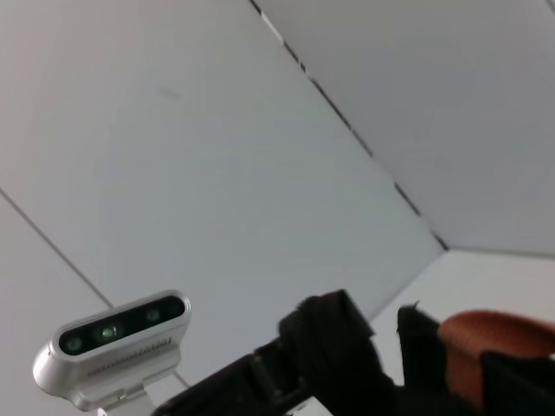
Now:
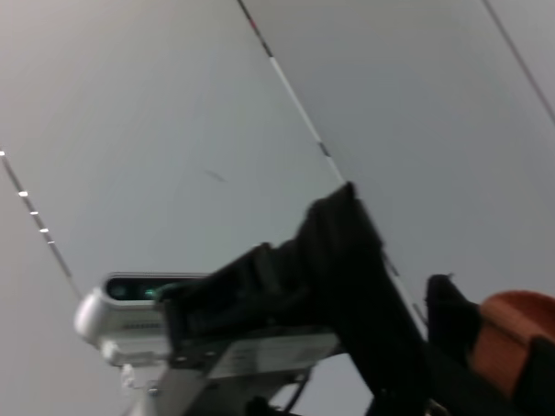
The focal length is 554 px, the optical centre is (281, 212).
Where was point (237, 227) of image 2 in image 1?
[201, 143]
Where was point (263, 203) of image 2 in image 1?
[224, 112]
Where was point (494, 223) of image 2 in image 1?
[473, 100]
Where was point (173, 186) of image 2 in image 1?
[123, 112]
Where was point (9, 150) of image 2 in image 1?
out of view
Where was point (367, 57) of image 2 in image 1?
out of view
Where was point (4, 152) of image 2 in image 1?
out of view
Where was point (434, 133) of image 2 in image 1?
[396, 8]
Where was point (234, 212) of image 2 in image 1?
[195, 128]
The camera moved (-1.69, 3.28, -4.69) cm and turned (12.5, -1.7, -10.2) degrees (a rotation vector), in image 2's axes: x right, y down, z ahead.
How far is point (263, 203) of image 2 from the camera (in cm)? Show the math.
Same point in image 1: (224, 112)
Lens distortion: small
Without the rotation = (224, 112) rotated by (-12.5, 1.7, 10.2) degrees = (249, 227)
Shift in y = 227 − 203 = 24 px
Pixels from centre = 227 − 212 = 15 px
Depth = (focal length × move down − pixels from centre × move ahead) ÷ shift = (554 × 3.28 − 15 × (-4.69)) ÷ 24 = (1817.12 − (-70.35)) ÷ 24 = 1887.47 ÷ 24 = 78.6 cm
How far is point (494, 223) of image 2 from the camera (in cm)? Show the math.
Same point in image 1: (473, 100)
Lens distortion: small
Without the rotation = (473, 100) rotated by (-12.5, 1.7, 10.2) degrees = (495, 258)
Shift in y = 258 − 223 = 35 px
Pixels from centre = 258 − 212 = 46 px
Depth = (focal length × move down − pixels from centre × move ahead) ÷ shift = (554 × 3.28 − 46 × (-4.69)) ÷ 35 = (1817.12 − (-215.74)) ÷ 35 = 2032.86 ÷ 35 = 58.1 cm
